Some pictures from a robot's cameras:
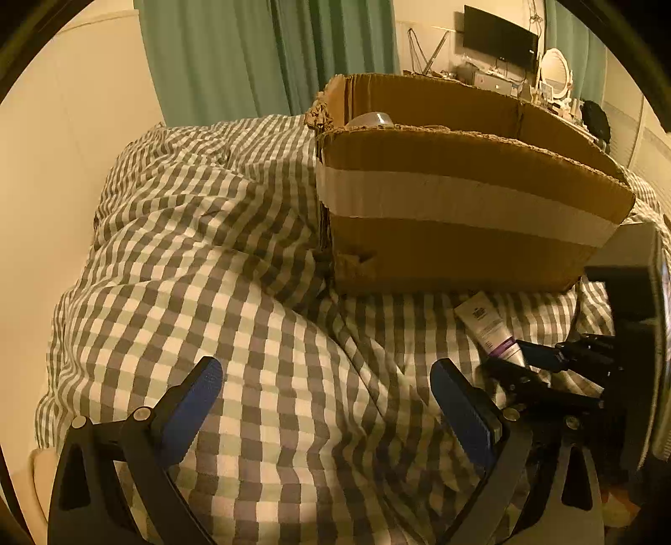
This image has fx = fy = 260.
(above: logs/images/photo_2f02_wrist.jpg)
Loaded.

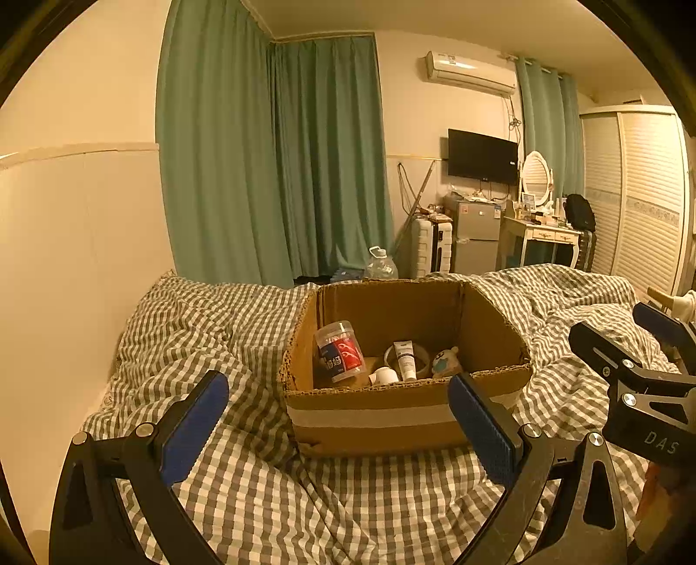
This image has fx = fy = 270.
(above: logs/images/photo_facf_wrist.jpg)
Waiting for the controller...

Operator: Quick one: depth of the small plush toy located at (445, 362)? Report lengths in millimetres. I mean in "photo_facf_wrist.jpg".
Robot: 387
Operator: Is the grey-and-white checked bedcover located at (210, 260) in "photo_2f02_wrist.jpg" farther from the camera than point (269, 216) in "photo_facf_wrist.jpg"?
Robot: No.
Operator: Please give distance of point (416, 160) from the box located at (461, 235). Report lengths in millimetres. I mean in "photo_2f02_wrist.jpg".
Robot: 59
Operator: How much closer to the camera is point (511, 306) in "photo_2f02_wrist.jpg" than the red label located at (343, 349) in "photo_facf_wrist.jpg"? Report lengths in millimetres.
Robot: 199
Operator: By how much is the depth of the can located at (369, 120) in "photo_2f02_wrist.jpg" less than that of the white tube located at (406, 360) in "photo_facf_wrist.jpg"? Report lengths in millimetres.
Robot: 163
